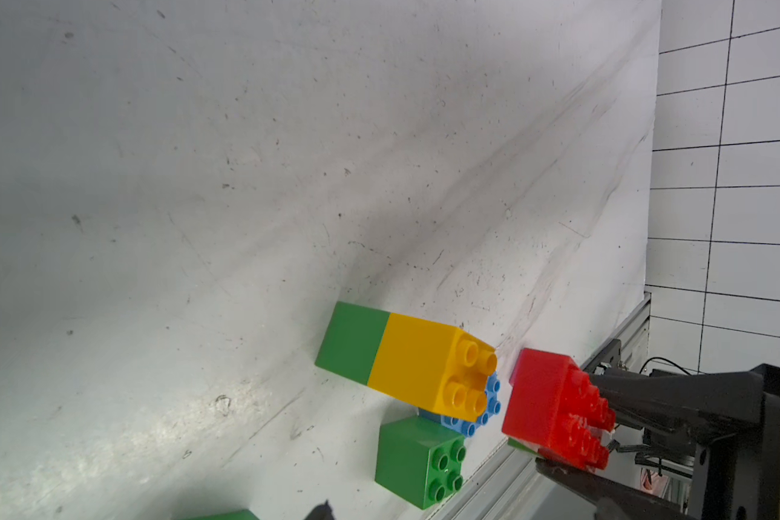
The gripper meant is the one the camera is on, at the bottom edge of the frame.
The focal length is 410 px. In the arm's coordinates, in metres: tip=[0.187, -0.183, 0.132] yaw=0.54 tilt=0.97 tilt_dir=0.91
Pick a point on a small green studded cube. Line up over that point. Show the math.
Small green studded cube: pixel (422, 448)
Going straight down, the gripper lands at: (447, 519)
Gap right in the image: about 0.086 m (measured parallel to the ground, though from here the point appears left of the landing spot)
Gap up in the image: about -0.049 m (measured parallel to the ground, though from here the point appears above the landing spot)
Image right, in the arm's axes = (cos(yaw), sin(yaw)) = (cos(0.54), sin(0.54)) = (0.858, 0.514)
Image up, in the arm's axes = (-sin(yaw), cos(yaw)) = (-0.514, 0.858)
Move = gap right * image right + gap up * image up = 0.086 * (0.858, 0.514) + (-0.049) * (-0.514, 0.858) = (0.099, 0.002) m
Target = tip + move = (0.187, -0.183) + (0.099, 0.002) = (0.286, -0.181) m
Distance to move = sqrt(0.099^2 + 0.002^2) = 0.099 m
Lined up before the move (within 0.02 m)? 0.099 >= 0.02, so no
